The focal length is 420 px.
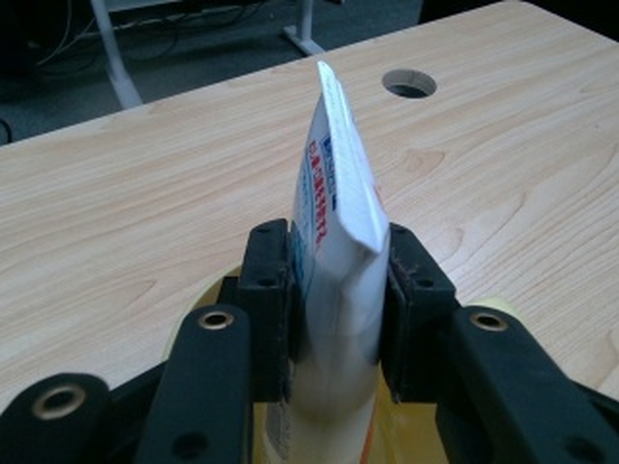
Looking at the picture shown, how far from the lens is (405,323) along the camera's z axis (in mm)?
80

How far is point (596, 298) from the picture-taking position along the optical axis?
0.250 metres

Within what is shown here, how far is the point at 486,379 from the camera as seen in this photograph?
6.0 centimetres

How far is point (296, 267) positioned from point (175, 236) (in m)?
0.191

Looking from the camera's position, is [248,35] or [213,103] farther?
[248,35]

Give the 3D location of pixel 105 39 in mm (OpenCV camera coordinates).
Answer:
(-661, -624, 1318)

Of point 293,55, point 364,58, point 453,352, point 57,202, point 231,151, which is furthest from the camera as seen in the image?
point 293,55

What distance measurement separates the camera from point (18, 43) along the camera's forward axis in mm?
1145

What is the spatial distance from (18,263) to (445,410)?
0.256 meters

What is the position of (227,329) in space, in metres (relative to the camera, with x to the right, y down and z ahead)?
(-0.014, 0.016, 0.069)

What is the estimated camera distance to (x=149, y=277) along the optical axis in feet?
0.787

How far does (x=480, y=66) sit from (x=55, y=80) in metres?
1.571

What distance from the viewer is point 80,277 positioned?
23.7 centimetres

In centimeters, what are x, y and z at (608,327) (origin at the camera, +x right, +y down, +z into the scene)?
(16.4, 5.3, 23.8)

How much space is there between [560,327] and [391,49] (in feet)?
1.014

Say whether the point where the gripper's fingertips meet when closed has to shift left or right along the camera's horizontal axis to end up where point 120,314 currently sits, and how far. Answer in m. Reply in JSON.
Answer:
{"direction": "left", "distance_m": 0.107}

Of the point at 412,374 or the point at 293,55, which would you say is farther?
the point at 293,55

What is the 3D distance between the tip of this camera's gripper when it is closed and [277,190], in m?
0.183

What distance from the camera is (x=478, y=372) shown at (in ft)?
0.204

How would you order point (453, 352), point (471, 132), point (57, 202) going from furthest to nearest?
point (471, 132)
point (57, 202)
point (453, 352)

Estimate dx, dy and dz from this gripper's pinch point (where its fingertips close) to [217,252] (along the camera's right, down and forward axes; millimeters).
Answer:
(-60, 5, 141)

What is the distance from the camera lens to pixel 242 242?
0.856 feet

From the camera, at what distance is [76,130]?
0.320 meters

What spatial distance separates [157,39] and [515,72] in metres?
1.653

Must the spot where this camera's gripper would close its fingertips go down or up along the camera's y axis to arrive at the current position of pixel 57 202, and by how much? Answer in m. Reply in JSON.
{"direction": "up", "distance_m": 0.028}

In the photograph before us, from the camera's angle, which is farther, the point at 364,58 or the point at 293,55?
the point at 293,55

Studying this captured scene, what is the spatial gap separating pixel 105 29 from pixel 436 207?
4.599 feet
